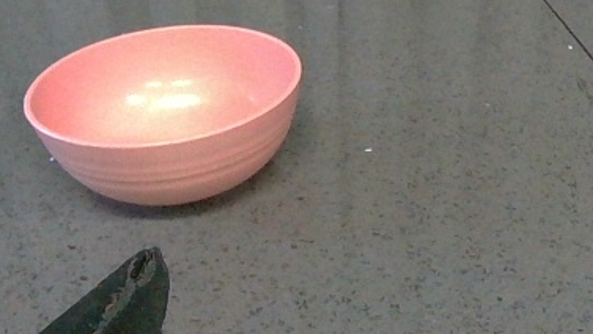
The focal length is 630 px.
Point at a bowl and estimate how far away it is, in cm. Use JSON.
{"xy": [167, 114], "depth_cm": 37.3}
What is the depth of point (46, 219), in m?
0.306
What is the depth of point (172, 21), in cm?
53.8
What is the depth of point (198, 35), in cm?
37.4
